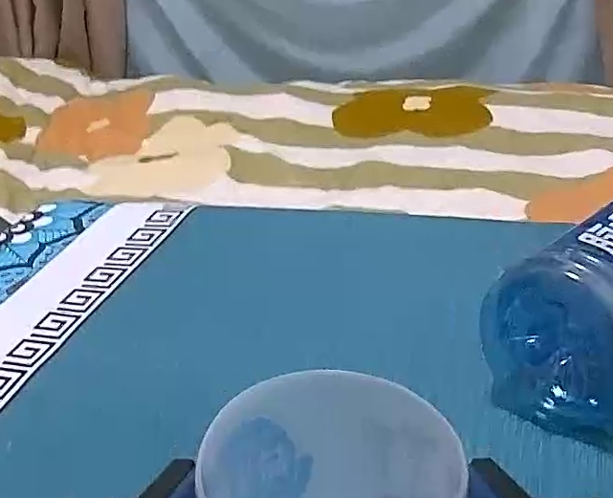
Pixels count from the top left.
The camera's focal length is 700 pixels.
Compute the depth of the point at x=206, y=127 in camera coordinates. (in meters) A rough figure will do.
1.14 m
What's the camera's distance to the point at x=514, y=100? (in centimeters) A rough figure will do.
109 cm
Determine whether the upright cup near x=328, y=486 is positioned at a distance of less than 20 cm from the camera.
yes
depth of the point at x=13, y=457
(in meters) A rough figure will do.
0.26 m
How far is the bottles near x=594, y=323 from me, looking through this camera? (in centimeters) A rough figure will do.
22 cm
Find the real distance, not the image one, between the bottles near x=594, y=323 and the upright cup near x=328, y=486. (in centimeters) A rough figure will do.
12 cm
